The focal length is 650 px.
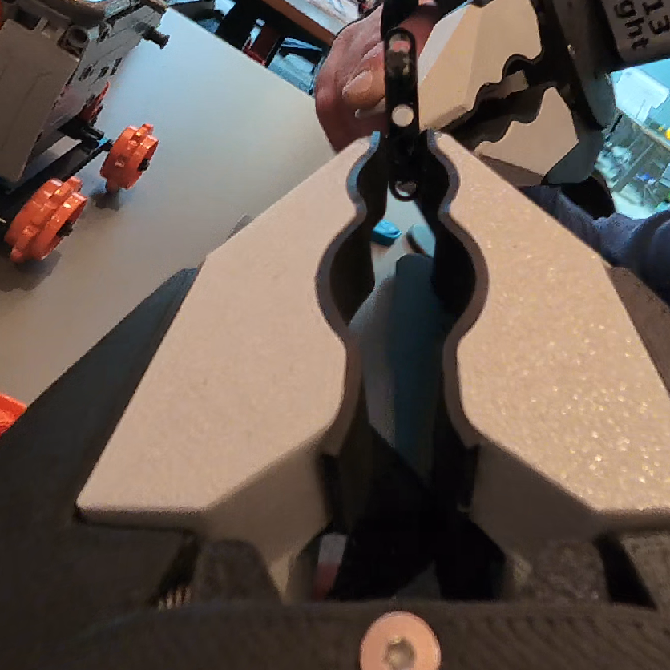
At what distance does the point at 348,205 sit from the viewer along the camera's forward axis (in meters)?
0.11

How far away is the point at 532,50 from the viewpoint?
7.91 inches

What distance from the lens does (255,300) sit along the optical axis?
0.298 ft

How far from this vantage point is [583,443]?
0.231 feet

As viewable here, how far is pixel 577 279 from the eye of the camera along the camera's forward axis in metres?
0.09

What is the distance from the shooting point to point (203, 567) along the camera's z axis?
6.5cm

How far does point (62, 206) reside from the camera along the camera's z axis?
0.26 metres

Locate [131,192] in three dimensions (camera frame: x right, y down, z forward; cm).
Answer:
(-10.7, -8.1, 35.2)

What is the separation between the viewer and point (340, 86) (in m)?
0.26

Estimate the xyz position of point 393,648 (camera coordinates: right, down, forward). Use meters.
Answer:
(0.005, 0.024, 0.057)

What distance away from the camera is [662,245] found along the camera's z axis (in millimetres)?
423
